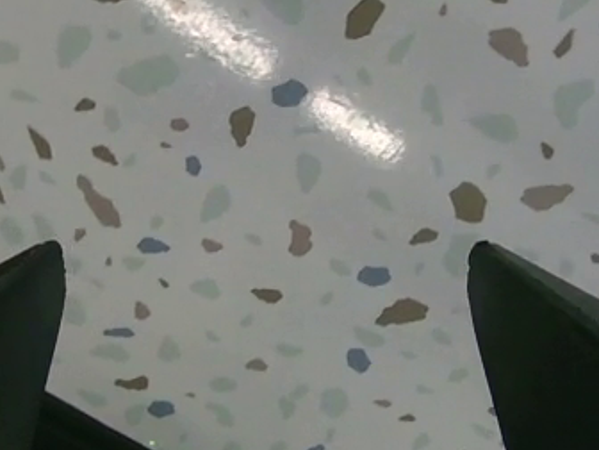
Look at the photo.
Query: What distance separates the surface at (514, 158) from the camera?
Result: 12.3 in
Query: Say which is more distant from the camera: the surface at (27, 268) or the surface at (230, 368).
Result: The surface at (230, 368)
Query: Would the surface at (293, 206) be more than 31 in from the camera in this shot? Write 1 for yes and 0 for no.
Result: 0
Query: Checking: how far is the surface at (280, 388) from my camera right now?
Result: 15.0 in
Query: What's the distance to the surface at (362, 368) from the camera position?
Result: 14.7 in
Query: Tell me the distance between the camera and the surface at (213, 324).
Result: 14.4 in
